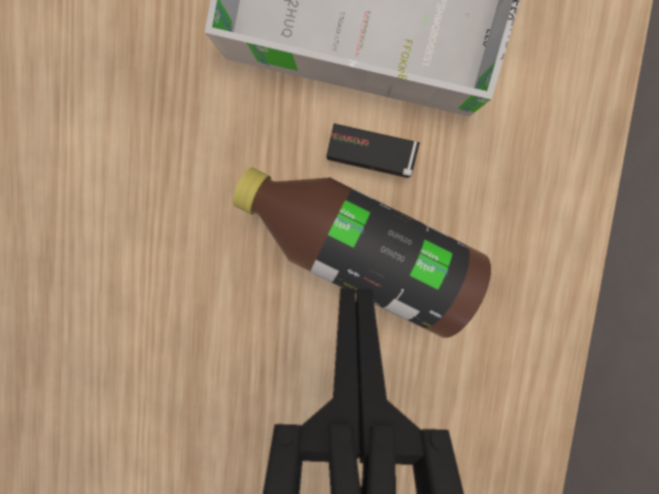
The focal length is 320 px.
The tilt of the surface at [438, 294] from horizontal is 7 degrees.
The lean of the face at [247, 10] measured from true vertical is 90 degrees.
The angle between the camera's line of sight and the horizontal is 84 degrees.
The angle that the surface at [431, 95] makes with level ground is 90 degrees.
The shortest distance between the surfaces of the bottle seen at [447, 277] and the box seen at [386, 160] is 1.8 cm.
